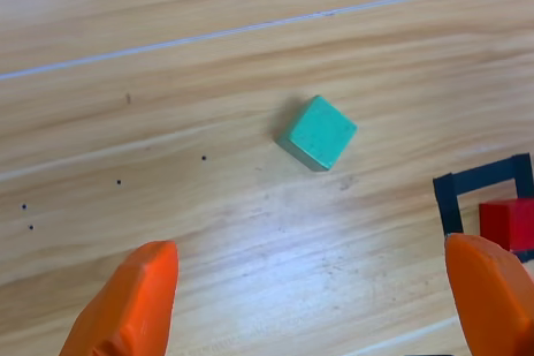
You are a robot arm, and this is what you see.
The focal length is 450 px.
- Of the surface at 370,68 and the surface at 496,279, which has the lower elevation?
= surface at 370,68
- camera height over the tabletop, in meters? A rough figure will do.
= 0.36
